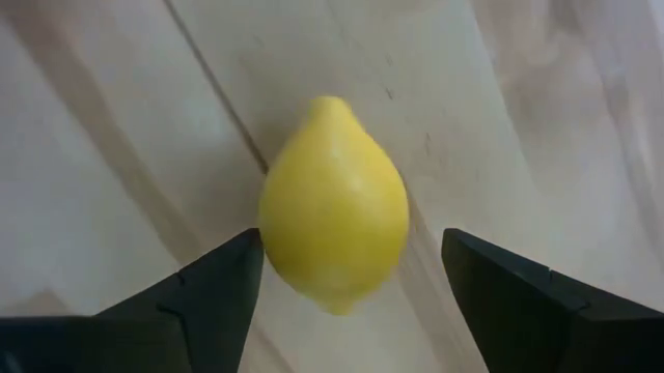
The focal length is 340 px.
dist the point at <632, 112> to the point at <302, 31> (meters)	0.127
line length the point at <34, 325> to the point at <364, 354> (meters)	0.131
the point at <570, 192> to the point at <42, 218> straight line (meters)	0.196
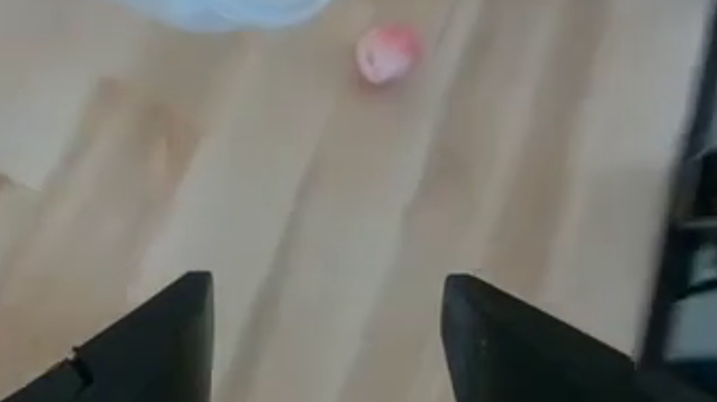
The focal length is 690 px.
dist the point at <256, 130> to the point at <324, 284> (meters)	0.067
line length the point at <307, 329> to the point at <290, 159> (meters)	0.067
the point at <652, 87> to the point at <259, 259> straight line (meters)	0.247
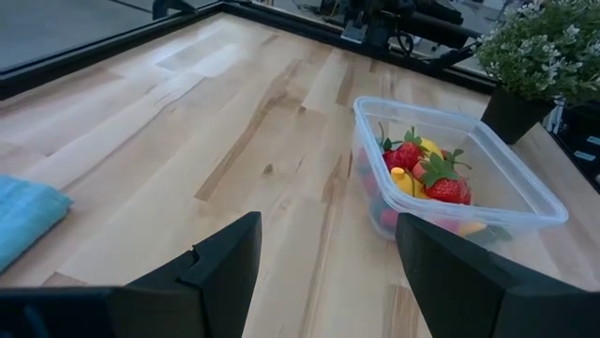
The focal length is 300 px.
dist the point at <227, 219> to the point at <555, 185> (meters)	0.430
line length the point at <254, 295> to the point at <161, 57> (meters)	0.341
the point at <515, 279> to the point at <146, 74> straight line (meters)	0.407
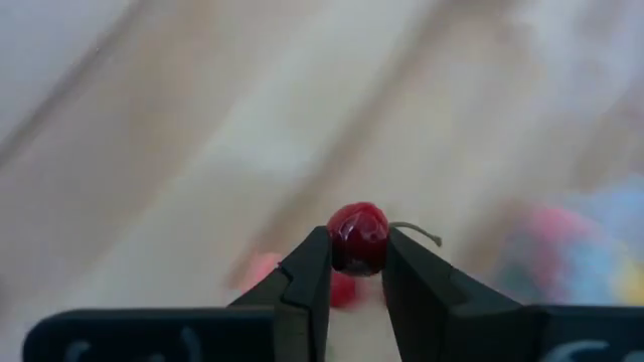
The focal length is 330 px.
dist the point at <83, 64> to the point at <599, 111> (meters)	0.329
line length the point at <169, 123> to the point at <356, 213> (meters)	0.087
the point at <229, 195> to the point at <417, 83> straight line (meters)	0.117
